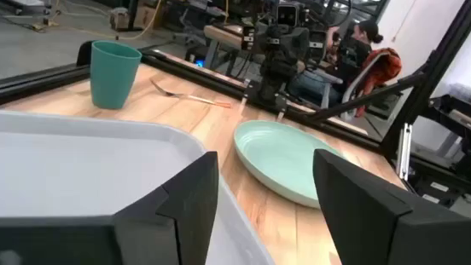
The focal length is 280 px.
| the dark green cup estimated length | 118 mm |
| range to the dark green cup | 437 mm |
